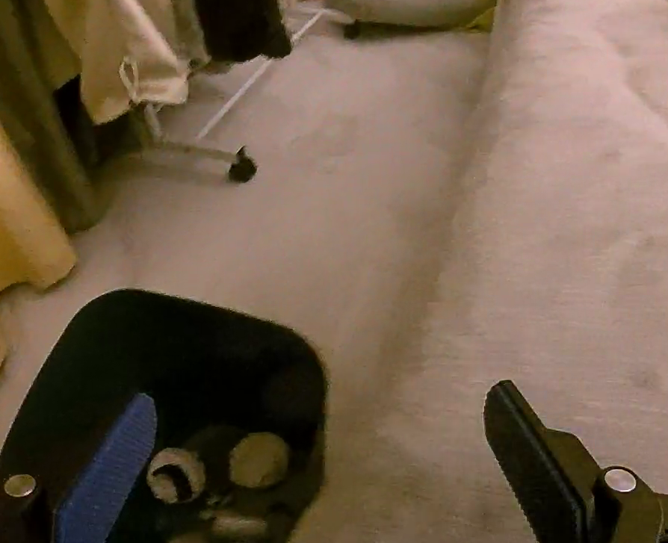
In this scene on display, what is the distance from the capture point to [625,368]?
12.7 cm

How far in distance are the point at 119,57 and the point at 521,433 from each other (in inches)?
21.96

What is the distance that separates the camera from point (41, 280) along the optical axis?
653mm

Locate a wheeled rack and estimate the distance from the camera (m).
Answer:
(241, 166), 0.799 m

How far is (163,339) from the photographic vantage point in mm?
380

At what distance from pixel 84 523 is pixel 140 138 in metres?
0.874

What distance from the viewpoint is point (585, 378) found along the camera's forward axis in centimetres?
12.8

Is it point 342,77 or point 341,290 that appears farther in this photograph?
point 342,77

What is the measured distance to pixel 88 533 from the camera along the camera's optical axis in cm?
6.9

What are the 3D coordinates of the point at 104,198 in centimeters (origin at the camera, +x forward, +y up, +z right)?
(81.9, 14.3, -45.0)

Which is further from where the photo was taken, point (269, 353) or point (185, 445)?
point (185, 445)

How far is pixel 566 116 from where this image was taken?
0.747 feet

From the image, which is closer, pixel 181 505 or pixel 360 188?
pixel 181 505

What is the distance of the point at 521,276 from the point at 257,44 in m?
0.514

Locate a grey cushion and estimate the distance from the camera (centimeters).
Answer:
(399, 1), 111.5 centimeters

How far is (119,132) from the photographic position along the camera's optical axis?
812 millimetres

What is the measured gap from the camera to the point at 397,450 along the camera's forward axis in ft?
0.463

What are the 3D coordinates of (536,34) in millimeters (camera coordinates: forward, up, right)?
(325, 198, 173)

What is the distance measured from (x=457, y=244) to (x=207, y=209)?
649mm

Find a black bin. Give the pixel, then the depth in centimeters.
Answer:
(201, 326), 35.2 centimeters
